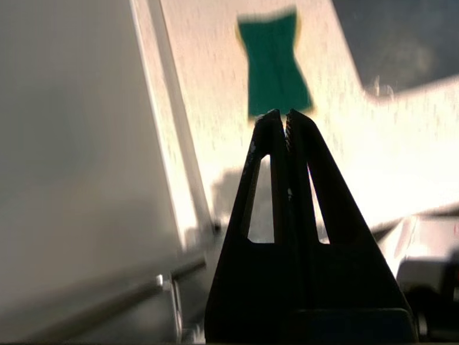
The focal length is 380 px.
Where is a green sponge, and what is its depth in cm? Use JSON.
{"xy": [278, 91], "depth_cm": 32.6}
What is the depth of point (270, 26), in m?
0.337
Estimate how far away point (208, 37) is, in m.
0.360
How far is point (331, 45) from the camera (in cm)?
34.7
